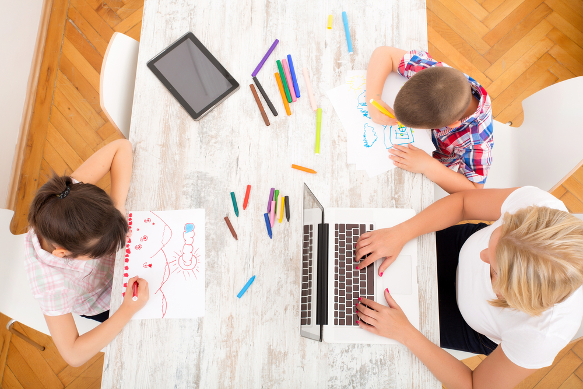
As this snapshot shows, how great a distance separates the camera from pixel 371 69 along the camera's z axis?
99 centimetres

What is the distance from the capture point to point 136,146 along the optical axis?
1.00 meters

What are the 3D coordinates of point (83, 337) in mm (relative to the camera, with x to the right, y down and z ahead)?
(-580, 399, 891)

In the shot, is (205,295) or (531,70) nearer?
(205,295)

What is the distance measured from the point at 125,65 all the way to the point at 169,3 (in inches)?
10.3

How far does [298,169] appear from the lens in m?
0.97

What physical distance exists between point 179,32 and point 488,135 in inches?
42.1

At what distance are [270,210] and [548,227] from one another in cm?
66

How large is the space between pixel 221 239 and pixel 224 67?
0.56m

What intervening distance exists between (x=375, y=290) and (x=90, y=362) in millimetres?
1487

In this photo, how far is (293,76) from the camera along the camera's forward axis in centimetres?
102

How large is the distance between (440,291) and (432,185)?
0.38 meters

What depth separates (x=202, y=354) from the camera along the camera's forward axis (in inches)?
33.9

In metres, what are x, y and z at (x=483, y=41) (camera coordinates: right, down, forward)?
(1.12, -0.89, 1.86)

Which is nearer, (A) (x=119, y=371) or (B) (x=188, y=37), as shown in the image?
(A) (x=119, y=371)

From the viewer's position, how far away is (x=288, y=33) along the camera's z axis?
1064mm

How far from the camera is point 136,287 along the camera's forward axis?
2.85ft

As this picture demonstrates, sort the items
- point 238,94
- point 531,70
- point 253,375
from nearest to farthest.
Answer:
point 253,375 < point 238,94 < point 531,70

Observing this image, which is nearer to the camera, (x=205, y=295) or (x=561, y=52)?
(x=205, y=295)

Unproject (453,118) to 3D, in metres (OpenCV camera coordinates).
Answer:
(0.46, -0.22, 0.92)

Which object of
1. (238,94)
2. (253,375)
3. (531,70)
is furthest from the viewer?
(531,70)

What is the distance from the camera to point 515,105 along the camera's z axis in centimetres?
177

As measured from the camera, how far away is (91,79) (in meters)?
1.88
